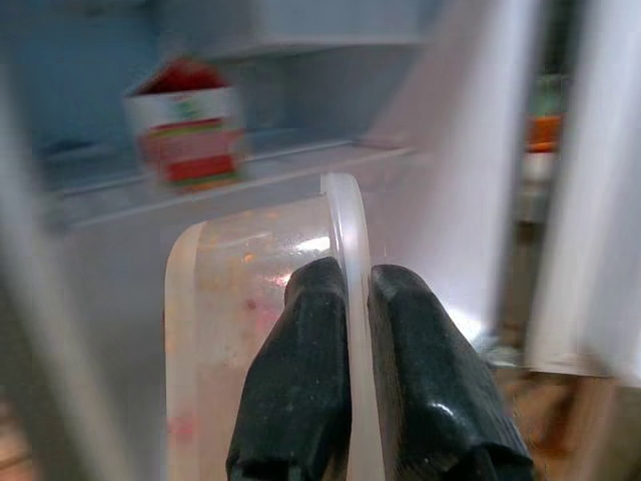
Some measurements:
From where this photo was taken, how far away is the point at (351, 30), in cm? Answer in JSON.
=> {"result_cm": 34.4}
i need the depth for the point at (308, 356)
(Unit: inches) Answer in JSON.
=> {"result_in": 2.5}
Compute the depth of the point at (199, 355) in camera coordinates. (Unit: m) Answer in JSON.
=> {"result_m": 0.118}
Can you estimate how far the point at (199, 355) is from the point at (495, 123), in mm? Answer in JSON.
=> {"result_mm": 332}
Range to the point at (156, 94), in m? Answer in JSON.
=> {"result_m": 0.271}
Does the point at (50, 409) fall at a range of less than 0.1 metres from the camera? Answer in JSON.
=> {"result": false}
